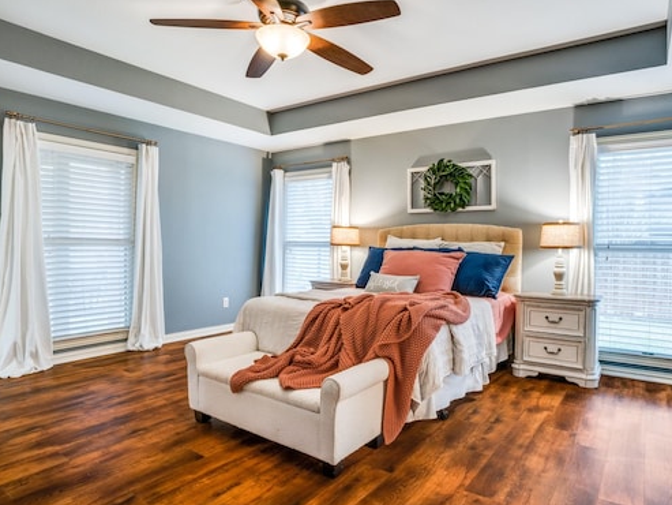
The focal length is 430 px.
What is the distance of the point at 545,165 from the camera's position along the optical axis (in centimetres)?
389

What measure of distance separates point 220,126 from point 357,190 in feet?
5.63

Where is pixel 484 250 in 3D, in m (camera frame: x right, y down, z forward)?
(1.39, -0.02, 3.91)

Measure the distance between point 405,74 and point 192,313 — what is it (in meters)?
3.58

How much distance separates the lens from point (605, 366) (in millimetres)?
3565

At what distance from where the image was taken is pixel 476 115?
163 inches

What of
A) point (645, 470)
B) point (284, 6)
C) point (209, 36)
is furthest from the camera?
point (209, 36)

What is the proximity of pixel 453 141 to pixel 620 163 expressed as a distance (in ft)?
5.21

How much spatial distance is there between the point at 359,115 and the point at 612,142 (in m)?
2.38

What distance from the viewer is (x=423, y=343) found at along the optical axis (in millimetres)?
2389

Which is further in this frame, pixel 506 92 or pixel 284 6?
pixel 506 92

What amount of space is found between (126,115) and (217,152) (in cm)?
115

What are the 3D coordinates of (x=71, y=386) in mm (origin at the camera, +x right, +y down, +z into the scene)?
(-2044, 1045, 3516)

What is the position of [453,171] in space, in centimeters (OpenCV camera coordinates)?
(122, -84, 436)

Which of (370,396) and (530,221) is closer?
(370,396)

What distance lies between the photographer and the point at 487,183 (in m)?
4.25

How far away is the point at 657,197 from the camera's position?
3.36 metres

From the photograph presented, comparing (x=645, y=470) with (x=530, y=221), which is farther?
(x=530, y=221)

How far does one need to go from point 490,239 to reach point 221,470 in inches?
121

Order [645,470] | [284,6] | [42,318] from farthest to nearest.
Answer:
[42,318]
[284,6]
[645,470]

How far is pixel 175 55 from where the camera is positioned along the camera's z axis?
370 cm

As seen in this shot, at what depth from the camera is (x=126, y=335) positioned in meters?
4.65

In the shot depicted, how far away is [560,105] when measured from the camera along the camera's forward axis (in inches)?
148
